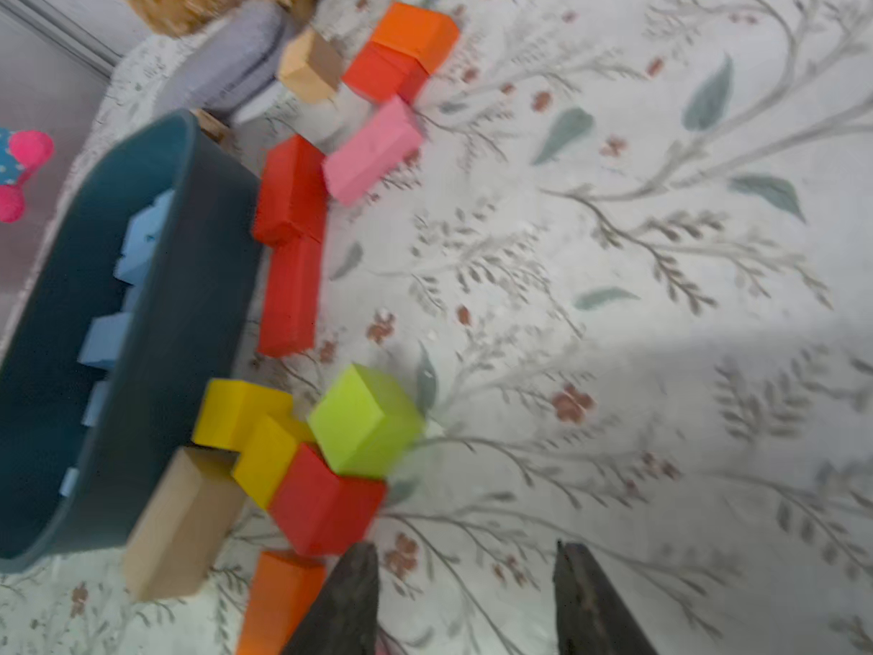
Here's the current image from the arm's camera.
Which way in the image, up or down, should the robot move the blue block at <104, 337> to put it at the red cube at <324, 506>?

down

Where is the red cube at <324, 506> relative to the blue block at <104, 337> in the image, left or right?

right

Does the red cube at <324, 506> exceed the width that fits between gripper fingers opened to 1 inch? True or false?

true

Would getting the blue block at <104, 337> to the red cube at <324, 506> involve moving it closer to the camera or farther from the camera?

closer

